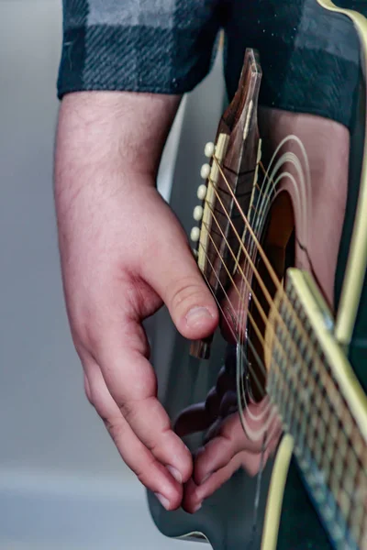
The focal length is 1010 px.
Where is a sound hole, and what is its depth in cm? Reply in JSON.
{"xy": [279, 263], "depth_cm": 46.0}
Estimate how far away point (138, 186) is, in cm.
66.4
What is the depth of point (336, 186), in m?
0.413
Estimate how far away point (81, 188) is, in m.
0.688
